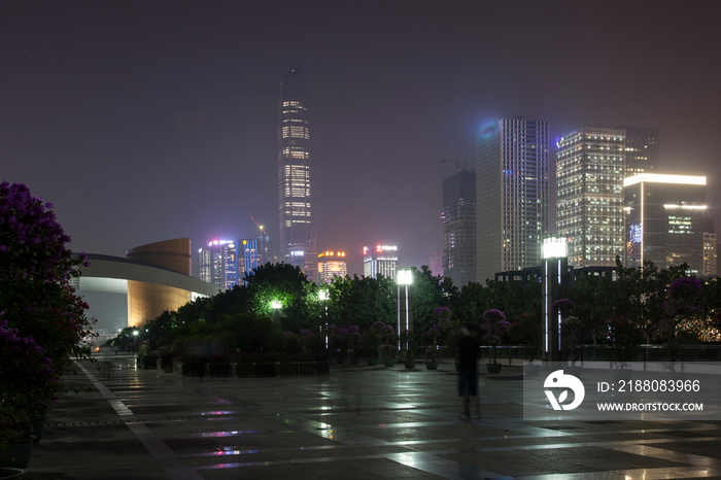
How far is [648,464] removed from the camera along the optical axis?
9383 mm

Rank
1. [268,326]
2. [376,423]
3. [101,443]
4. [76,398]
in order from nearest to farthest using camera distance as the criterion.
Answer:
[101,443] → [376,423] → [76,398] → [268,326]

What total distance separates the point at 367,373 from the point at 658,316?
22.4 metres

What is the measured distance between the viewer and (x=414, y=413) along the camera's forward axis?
1549cm

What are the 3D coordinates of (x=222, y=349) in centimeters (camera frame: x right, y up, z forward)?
(-723, -577, 3606)

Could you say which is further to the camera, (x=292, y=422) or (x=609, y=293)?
(x=609, y=293)

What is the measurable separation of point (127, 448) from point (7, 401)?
3382 mm

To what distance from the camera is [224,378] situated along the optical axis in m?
31.0

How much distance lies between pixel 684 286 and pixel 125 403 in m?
21.4

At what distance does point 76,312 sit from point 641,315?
45.5 metres

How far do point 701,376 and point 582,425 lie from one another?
1776 cm

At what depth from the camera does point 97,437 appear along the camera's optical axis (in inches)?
484

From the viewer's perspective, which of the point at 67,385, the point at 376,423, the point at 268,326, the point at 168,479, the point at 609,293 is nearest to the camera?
the point at 168,479

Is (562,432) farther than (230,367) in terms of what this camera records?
No

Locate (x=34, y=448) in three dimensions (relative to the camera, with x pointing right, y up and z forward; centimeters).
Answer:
(-525, -336, 1105)

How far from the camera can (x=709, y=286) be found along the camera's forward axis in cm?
5281

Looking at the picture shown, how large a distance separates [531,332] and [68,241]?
35889mm

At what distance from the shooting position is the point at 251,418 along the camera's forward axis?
583 inches

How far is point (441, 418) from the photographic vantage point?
14445 millimetres

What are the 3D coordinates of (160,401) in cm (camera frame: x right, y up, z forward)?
(-559, -450, 1916)

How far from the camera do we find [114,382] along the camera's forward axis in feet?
95.8

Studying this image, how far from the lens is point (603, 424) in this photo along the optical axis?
13336mm
